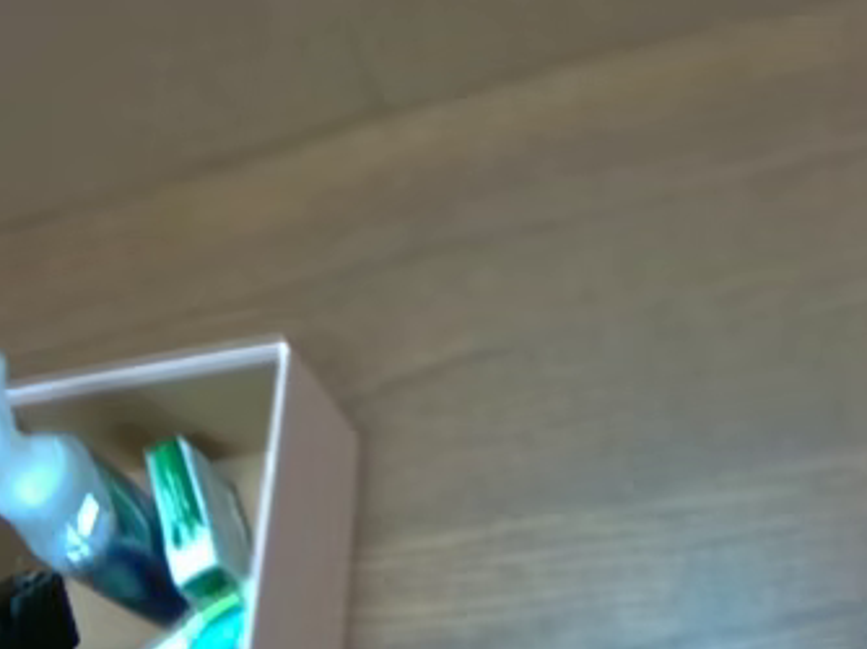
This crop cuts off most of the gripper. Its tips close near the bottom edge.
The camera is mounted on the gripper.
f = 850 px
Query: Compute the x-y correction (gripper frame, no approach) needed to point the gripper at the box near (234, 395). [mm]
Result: Left: 128 mm; down: 166 mm
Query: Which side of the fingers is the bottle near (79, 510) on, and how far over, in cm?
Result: Left: 18.3 cm
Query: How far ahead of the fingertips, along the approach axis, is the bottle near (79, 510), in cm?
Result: 25.1 cm
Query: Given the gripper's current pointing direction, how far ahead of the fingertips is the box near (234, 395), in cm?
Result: 33.7 cm
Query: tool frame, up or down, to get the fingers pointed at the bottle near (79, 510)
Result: Down
